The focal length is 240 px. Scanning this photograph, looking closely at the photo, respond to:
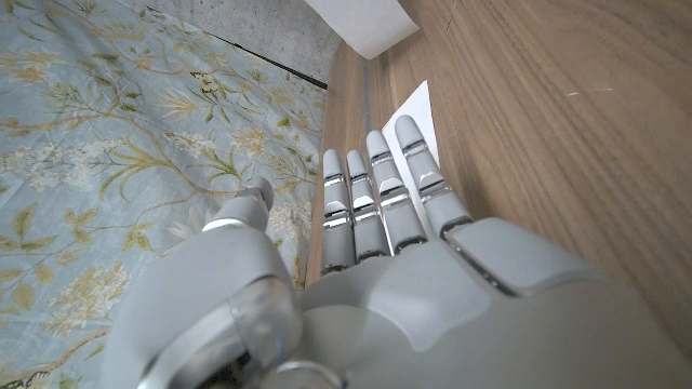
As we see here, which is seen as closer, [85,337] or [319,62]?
[85,337]

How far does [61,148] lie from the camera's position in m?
0.430

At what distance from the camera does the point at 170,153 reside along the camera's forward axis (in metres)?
0.517

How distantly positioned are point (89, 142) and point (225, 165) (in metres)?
0.235

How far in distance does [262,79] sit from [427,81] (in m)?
0.651

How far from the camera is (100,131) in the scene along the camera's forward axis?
18.62 inches

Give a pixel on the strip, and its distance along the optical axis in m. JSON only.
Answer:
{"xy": [420, 106], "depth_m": 0.329}

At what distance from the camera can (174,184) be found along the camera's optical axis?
0.482 meters

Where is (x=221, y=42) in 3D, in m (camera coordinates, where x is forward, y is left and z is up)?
(0.809, 0.403, 0.488)

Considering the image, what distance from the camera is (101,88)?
0.522m

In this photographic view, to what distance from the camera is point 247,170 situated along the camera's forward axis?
1.970ft

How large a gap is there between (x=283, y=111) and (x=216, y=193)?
0.360 metres

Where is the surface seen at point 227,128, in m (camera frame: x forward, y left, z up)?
(0.642, 0.302, 0.178)

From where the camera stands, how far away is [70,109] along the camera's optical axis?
0.472 meters

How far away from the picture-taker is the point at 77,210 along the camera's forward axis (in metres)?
0.393

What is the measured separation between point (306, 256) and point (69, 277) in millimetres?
376

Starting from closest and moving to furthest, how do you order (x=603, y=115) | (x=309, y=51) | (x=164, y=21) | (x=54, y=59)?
1. (x=603, y=115)
2. (x=54, y=59)
3. (x=164, y=21)
4. (x=309, y=51)

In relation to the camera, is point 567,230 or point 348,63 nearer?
point 567,230
